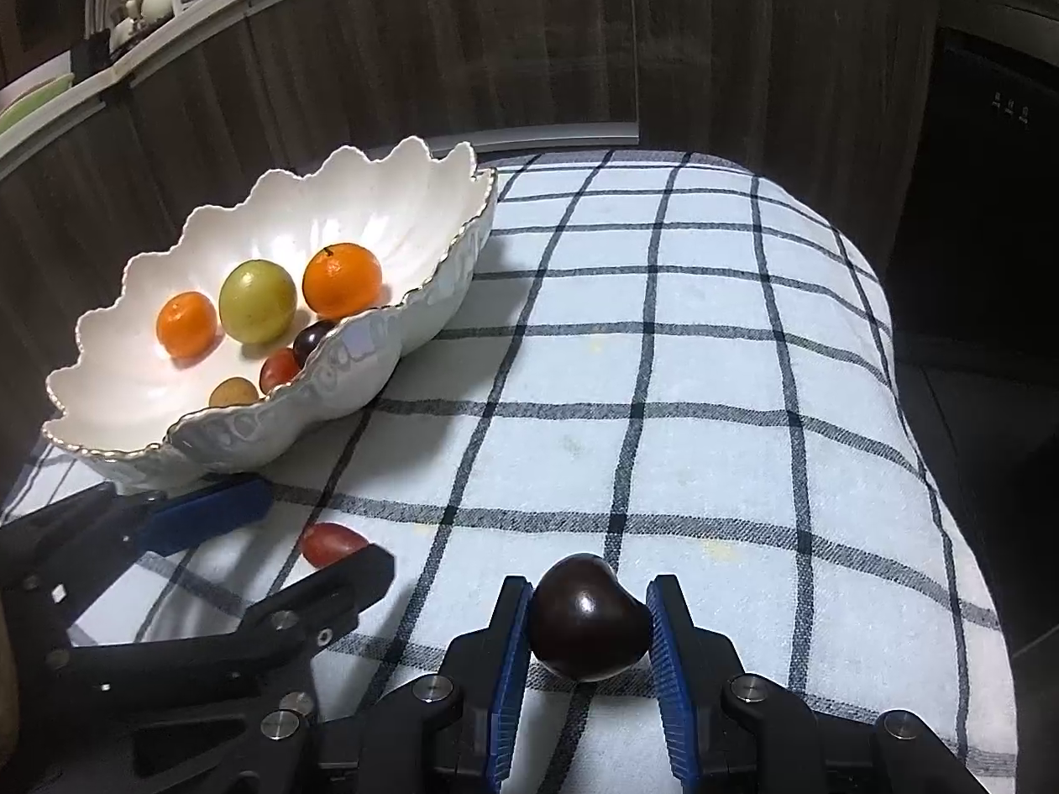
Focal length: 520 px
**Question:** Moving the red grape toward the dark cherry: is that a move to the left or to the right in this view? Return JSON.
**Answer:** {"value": "right"}

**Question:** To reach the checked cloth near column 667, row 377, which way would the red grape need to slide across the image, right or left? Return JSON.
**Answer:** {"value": "right"}

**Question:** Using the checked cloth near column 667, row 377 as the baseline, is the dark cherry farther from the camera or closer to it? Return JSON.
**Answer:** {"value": "closer"}

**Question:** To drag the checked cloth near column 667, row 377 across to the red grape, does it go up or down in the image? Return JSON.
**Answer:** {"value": "down"}

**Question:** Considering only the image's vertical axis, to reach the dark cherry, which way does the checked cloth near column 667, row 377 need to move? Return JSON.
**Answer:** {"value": "down"}

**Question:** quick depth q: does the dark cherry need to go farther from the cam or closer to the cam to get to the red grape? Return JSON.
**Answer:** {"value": "farther"}

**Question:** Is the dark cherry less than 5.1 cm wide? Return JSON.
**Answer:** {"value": true}

